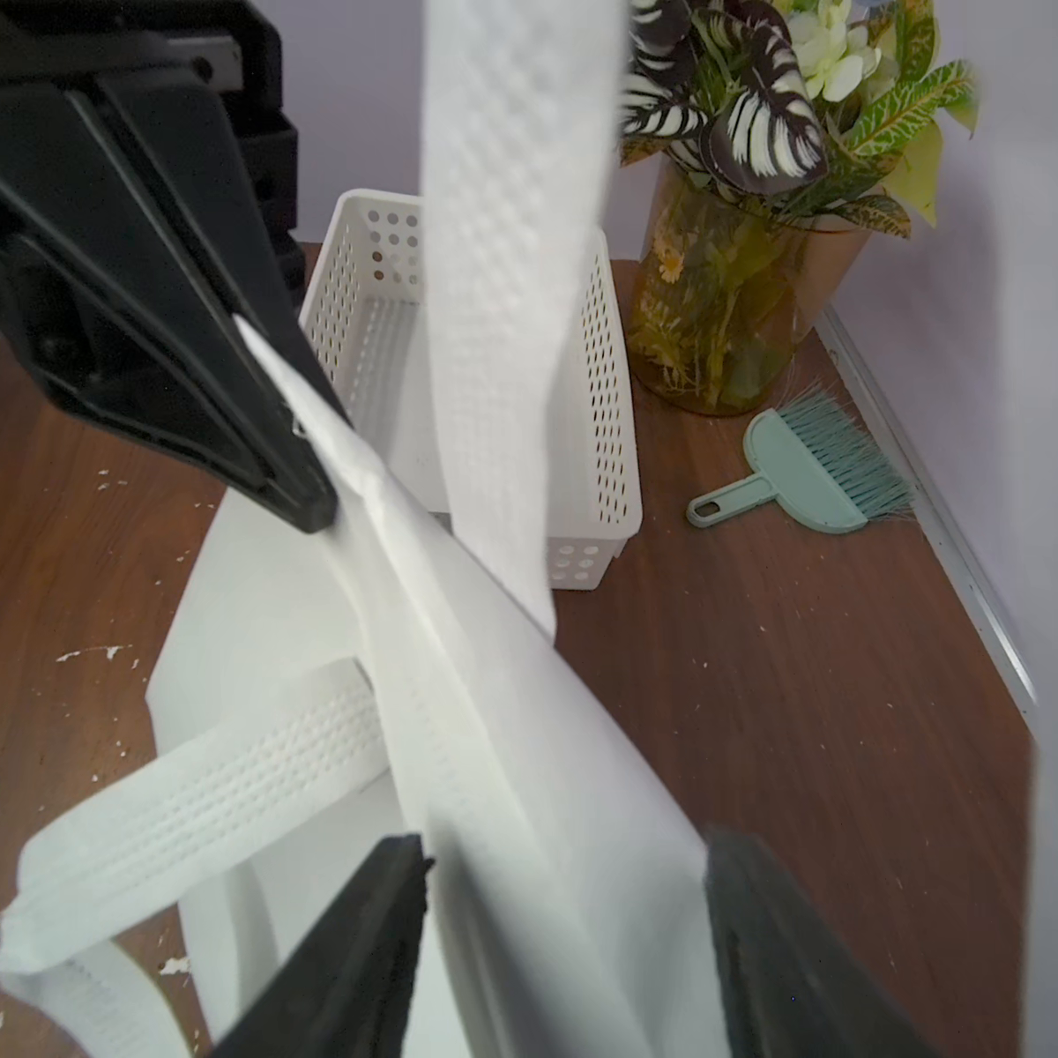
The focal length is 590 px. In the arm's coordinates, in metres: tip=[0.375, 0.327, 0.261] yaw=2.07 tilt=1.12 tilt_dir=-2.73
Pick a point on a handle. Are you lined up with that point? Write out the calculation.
Handle: pixel (748, 494)
Going straight down, the gripper lands at: (456, 965)
Gap right in the picture ≈ 0.207 m
Gap up in the picture ≈ 0.296 m
Picture right, in the arm's axes = (cos(yaw), sin(yaw)) = (cos(2.07), sin(2.07)) = (-0.479, 0.878)
Picture up, in the arm's axes = (-sin(yaw), cos(yaw)) = (-0.878, -0.479)
Move = gap right × picture right + gap up × picture up = 0.207 × (-0.479, 0.878) + 0.296 × (-0.878, -0.479) = (-0.359, 0.040) m
Goal = tip + move = (0.375, 0.327) + (-0.359, 0.040) = (0.016, 0.367) m
Length of the move = √((-0.359)² + 0.040²) = 0.361 m
Lined up (within 0.02 m)? 0.361 ≥ 0.02, so no
